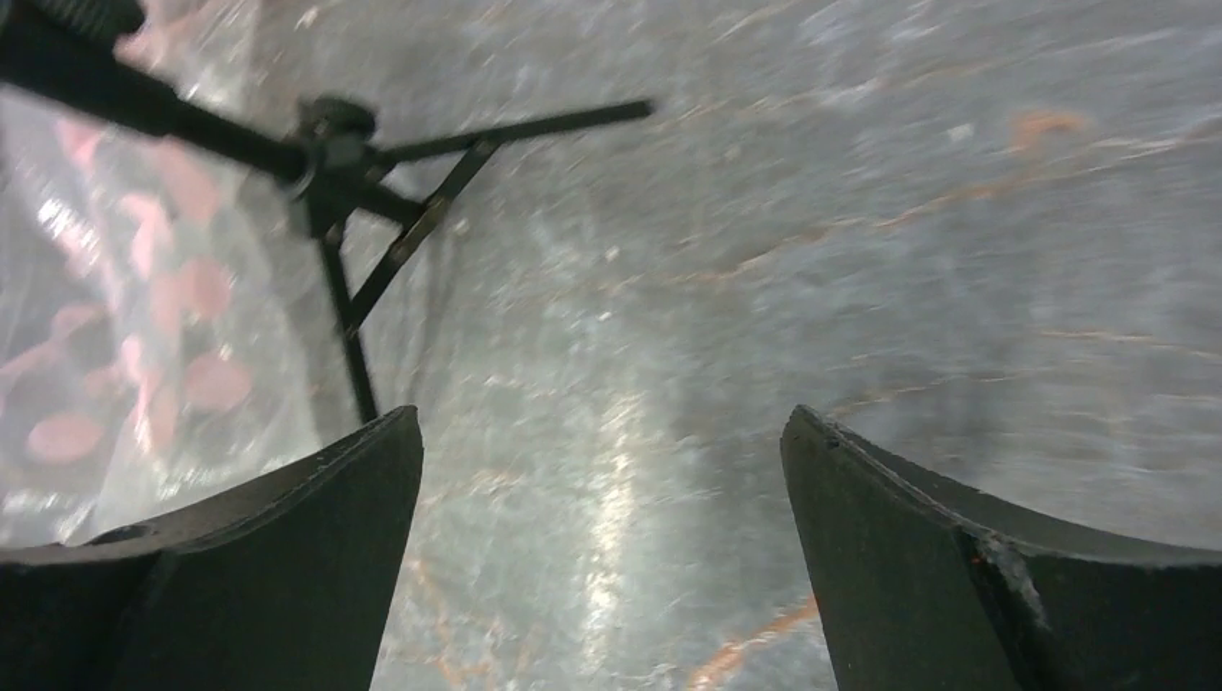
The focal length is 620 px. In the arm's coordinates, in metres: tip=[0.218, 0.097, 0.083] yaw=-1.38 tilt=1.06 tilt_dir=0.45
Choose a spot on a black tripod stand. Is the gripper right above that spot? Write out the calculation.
Black tripod stand: at (329, 169)
Spot straight below the gripper: (694, 417)
Gap right in the picture: about -0.108 m
Gap up in the picture: about 0.085 m
Picture right, in the arm's axes = (cos(yaw), sin(yaw)) = (cos(-1.38), sin(-1.38)) = (0.190, -0.982)
Picture up, in the arm's axes = (-sin(yaw), cos(yaw)) = (0.982, 0.190)
Move = gap right * picture right + gap up * picture up = -0.108 * (0.190, -0.982) + 0.085 * (0.982, 0.190) = (0.063, 0.122) m
New position = tip + move = (0.218, 0.097) + (0.063, 0.122) = (0.281, 0.219) m
Length of the move = sqrt(0.063^2 + 0.122^2) = 0.137 m
Lined up (within 0.02 m)? 0.137 >= 0.02, so no
